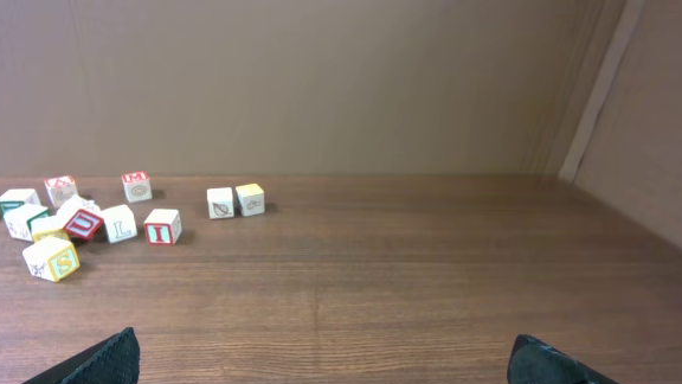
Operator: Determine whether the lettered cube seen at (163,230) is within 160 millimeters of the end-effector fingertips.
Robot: No
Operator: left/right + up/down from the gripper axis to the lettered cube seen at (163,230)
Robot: 181 millimeters to the left and 125 millimeters down
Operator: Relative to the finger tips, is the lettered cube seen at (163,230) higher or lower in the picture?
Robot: Higher
